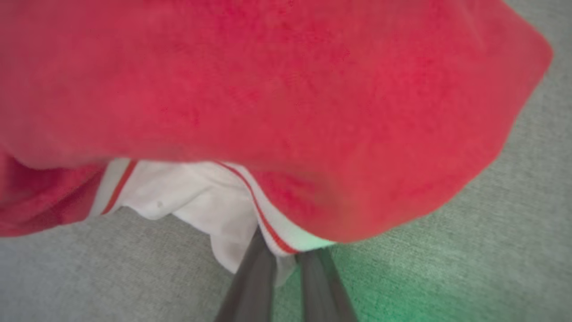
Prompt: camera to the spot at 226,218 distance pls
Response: Around 90 mm.

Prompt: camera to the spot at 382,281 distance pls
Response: Around 85 mm.

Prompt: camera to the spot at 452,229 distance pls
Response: Around 88 mm.

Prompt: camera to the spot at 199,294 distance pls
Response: Around 91 mm.

